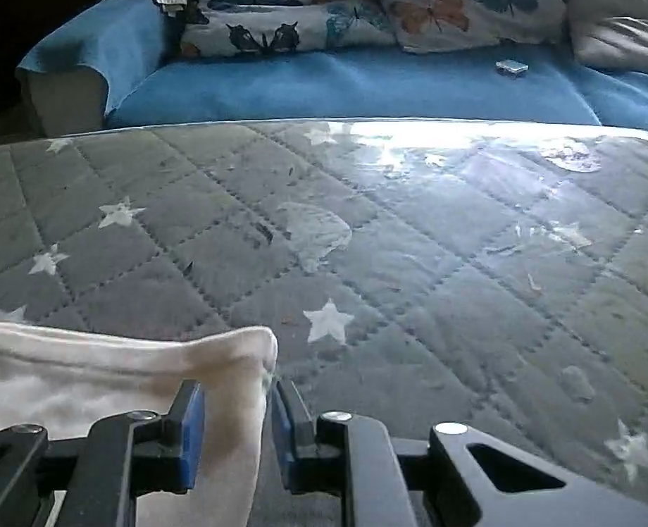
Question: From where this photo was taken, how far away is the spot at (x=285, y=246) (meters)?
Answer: 0.263 meters

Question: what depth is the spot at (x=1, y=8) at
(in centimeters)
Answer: 191.6 centimeters

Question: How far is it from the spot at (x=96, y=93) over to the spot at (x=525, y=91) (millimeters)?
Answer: 982 millimeters

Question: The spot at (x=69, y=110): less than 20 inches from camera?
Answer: no

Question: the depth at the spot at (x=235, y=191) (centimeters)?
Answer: 30.2 centimeters

